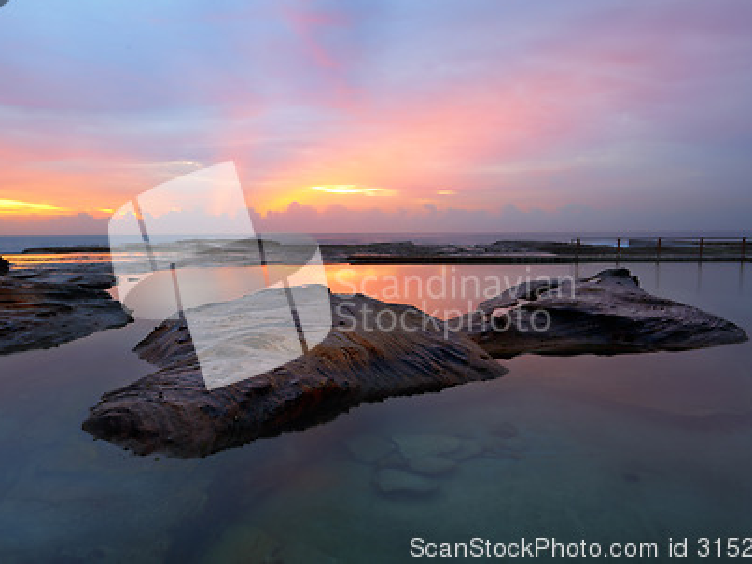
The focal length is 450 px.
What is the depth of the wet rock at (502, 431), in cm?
348.0
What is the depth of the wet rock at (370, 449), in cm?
320.7
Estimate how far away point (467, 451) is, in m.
3.19
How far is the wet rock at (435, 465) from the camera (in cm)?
299.6
